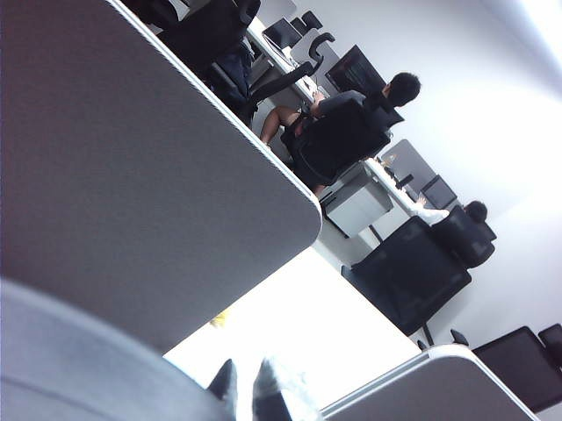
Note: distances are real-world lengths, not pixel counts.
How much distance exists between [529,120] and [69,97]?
168.68 inches

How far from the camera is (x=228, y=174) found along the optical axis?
33.4 centimetres

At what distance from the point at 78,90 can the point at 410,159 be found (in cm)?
393.0

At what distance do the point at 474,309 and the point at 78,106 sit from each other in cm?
423.1

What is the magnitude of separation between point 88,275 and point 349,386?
26.75 inches

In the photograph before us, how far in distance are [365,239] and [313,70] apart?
2593mm

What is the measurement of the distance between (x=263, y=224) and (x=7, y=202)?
226 mm

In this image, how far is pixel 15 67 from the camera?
0.299 m

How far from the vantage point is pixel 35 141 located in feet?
1.068

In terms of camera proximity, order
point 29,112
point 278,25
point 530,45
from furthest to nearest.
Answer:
point 530,45 → point 278,25 → point 29,112

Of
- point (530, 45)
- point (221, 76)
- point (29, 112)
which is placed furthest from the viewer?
point (530, 45)

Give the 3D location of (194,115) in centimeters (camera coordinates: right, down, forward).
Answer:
(-7.1, -7.3, 31.2)

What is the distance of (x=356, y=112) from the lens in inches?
112.60

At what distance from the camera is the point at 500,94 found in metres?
3.781

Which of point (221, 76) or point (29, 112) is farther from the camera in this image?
point (221, 76)

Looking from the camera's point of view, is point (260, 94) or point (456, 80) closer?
point (260, 94)

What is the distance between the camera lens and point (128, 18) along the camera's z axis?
0.287 meters

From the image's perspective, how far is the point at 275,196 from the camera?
341 millimetres

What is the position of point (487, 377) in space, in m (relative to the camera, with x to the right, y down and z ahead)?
(0.214, 0.179, 0.425)

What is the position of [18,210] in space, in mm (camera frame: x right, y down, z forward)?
(-236, 1, 355)

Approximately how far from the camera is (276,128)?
133.56 inches

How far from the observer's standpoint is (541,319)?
12.237ft

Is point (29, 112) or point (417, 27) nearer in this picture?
point (29, 112)
